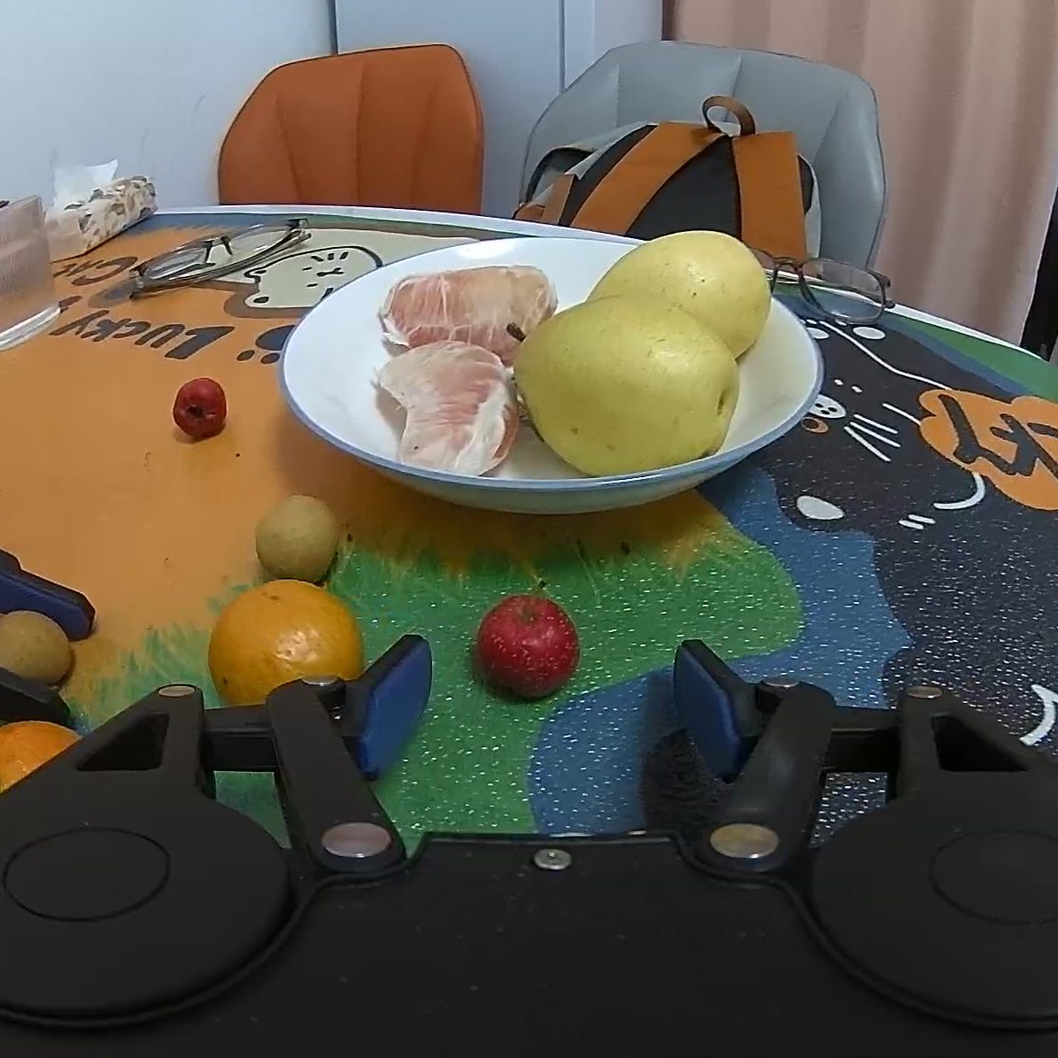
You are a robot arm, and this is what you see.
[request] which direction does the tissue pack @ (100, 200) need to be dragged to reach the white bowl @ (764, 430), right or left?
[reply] right
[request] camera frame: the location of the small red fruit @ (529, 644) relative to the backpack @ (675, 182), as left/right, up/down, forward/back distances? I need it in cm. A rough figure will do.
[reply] left by 14 cm / down by 37 cm / back by 49 cm
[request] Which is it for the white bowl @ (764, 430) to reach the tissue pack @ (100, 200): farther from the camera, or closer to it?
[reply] farther
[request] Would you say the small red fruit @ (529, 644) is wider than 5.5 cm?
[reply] no
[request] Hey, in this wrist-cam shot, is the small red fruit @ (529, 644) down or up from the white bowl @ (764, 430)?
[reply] down
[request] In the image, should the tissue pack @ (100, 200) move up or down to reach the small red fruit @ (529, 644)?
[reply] down
